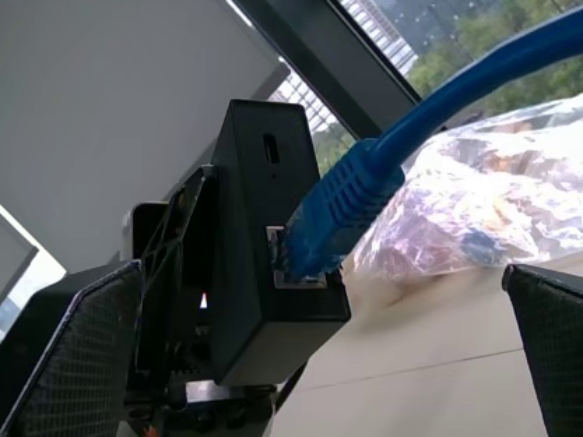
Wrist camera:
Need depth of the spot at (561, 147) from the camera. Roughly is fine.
47 cm
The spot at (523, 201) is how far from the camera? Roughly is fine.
46 cm
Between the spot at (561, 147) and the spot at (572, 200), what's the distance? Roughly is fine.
7 cm
